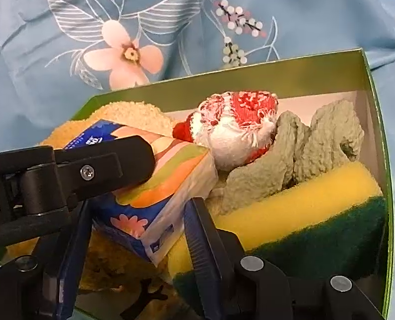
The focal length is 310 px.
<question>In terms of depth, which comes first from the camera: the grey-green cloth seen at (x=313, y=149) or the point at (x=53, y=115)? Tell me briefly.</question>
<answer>The grey-green cloth seen at (x=313, y=149), I think.</answer>
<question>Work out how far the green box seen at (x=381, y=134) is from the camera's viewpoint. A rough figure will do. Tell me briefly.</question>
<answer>Around 13 cm.</answer>
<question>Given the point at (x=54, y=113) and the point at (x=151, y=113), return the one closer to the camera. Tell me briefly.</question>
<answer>Closer: the point at (x=151, y=113)</answer>
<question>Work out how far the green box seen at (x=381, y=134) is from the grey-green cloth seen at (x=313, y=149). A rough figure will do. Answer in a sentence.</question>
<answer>It comes to 4 cm.</answer>
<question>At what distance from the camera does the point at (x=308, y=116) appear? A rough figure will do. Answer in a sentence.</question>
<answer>I'd say 23 cm.</answer>
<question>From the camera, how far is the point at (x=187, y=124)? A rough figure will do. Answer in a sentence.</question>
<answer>It's about 14 cm away.</answer>
